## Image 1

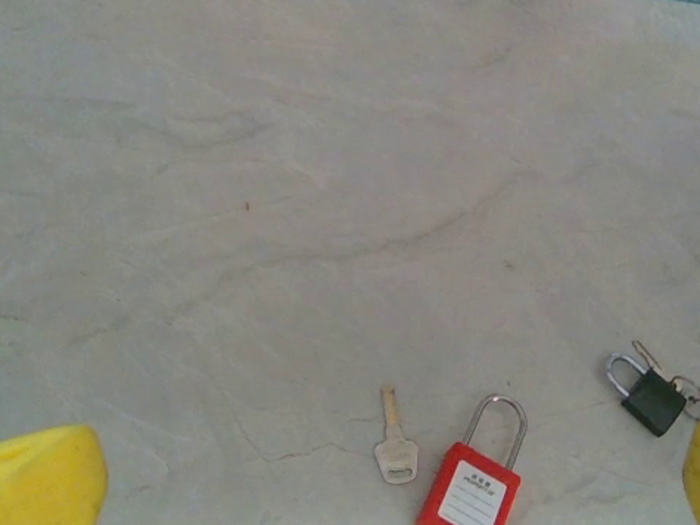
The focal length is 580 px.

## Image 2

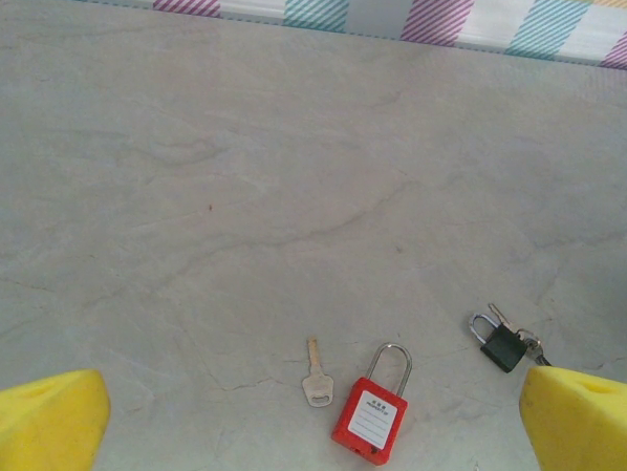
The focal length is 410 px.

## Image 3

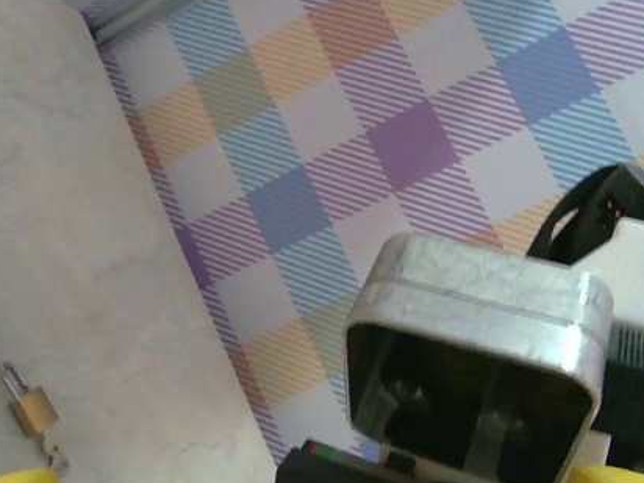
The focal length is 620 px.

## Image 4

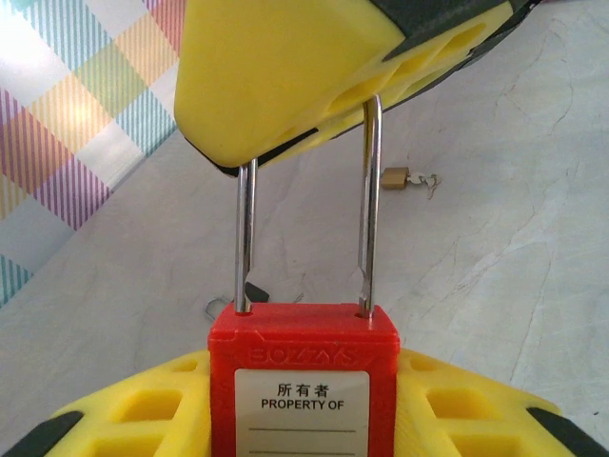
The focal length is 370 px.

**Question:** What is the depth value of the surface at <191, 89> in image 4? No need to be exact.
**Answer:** Approximately 6 cm.

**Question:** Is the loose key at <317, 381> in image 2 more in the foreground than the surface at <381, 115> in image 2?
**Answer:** Yes

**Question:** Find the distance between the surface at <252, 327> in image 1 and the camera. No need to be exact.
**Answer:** That's 35 cm.

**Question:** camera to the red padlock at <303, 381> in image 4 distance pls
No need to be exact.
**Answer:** Looks like 7 cm.

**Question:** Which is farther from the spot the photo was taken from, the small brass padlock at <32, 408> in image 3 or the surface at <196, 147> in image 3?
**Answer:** The surface at <196, 147> in image 3 is the farther one.

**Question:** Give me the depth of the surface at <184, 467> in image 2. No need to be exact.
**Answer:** 27 cm, roughly.

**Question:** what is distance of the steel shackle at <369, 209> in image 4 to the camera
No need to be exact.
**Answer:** Its depth is about 8 cm.

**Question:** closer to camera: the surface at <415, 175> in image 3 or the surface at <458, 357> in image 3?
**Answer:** That's the surface at <458, 357> in image 3.

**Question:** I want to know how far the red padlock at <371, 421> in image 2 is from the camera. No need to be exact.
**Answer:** Its depth is about 28 cm.

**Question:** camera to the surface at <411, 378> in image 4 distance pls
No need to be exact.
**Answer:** The surface at <411, 378> in image 4 sits about 7 cm away.

